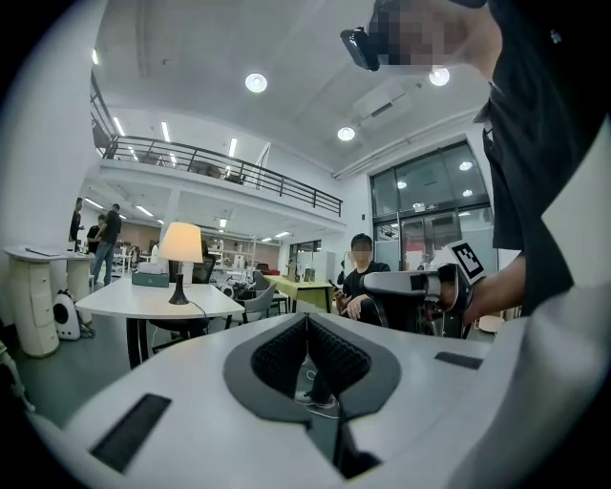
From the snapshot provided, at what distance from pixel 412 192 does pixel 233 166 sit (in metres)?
5.192

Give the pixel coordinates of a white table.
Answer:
[144, 301]

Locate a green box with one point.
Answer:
(149, 278)

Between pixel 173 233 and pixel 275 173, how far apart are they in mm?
4077

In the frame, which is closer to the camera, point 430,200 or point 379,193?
point 430,200

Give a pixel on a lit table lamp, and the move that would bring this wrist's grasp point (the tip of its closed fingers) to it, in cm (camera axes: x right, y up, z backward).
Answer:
(179, 244), offset (-52.5, 5.6, -37.2)

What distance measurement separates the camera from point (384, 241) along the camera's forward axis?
4205 millimetres

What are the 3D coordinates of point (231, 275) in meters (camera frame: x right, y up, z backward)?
(-1.968, -0.812, -3.517)

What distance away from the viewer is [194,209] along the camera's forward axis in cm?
363.4

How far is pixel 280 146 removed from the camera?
4.142 m

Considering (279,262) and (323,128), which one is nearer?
(323,128)

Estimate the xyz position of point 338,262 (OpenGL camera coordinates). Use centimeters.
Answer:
(115.7, -63.0, -511.5)

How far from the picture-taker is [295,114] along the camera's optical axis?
3.510m

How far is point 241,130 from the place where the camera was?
346.8 cm

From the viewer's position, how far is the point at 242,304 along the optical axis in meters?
1.113

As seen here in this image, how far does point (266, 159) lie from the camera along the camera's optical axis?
396.9 centimetres

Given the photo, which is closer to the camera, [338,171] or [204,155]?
[204,155]

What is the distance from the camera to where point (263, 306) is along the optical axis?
123.1 cm

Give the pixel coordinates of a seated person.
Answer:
(363, 278)

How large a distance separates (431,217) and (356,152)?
3.446 metres

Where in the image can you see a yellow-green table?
[298, 284]

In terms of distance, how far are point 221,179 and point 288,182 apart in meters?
1.966
